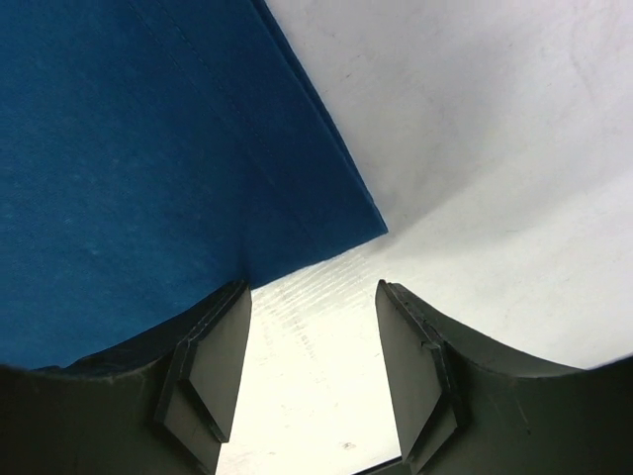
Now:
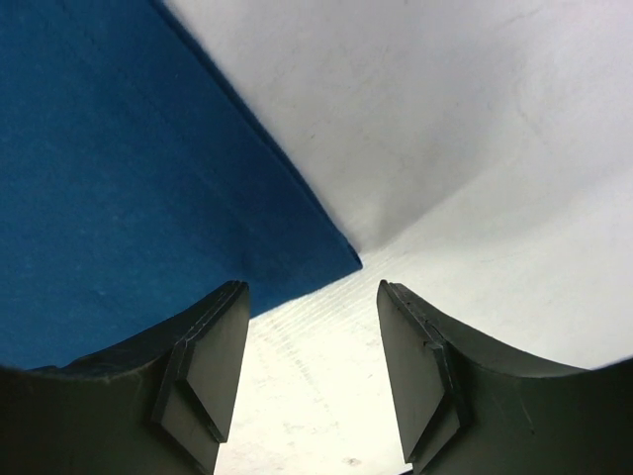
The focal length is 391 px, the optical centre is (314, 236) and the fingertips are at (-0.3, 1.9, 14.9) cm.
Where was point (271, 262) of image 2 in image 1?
[289, 221]
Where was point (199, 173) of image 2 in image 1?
[218, 110]
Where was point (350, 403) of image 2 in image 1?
[353, 384]
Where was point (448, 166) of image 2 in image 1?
[489, 121]
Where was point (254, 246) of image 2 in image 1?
[272, 202]
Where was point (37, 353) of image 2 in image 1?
[15, 322]
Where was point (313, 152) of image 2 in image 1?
[347, 94]
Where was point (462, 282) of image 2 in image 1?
[484, 254]
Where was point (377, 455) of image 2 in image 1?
[373, 440]
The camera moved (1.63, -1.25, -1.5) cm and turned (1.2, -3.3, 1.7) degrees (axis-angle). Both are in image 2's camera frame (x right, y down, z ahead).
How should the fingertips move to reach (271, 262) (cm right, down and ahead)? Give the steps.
Match in image 1: (289, 221)
Lens distortion: small
Corrected for the turn = (289, 221) rotated by (-1.2, 3.3, -1.7) degrees = (311, 230)
Parallax in x = 311 - 271 = 40 px
Pixels from centre = 311 - 314 = -3 px
Depth = (focal length * move right - pixels from centre * move ahead) / parallax = (391 * 1.63 - (-3) * (-1.5)) / 40 = (637.33 - 4.5) / 40 = 632.83 / 40 = 15.8 cm
Right of the camera = (x - centre x) * depth / focal length = (271 - 314) * 15.8 / 391 = -1.7 cm
Down from the camera = (y - centre y) * depth / focal length = (262 - 236) * 15.8 / 391 = 1.1 cm
Offset = (right, down, depth) - fingertips = (-1.7, 1.1, 15.8) - (-0.3, 1.9, 14.9) = (-1.4, -0.8, 0.9) cm
Would closing now pinch that exact spot? maybe
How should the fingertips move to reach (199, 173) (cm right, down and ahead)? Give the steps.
Match in image 1: (218, 110)
Lens distortion: small
Corrected for the turn = (218, 110) rotated by (-1.2, 3.3, -1.7) degrees = (239, 123)
Parallax in y = 123 - 173 = -50 px
Pixels from centre = 123 - 236 = -113 px
Depth = (focal length * move down - pixels from centre * move ahead) / parallax = (391 * (-1.25) - (-113) * (-1.5)) / (-50) = (-488.75 - 169.5) / (-50) = -658.25 / (-50) = 13.2 cm
Right of the camera = (x - centre x) * depth / focal length = (199 - 314) * 13.2 / 391 = -3.9 cm
Down from the camera = (y - centre y) * depth / focal length = (173 - 236) * 13.2 / 391 = -2.1 cm
Offset = (right, down, depth) - fingertips = (-3.9, -2.1, 13.2) - (-0.3, 1.9, 14.9) = (-3.6, -4.0, -1.7) cm
Would closing now pinch that exact spot? no
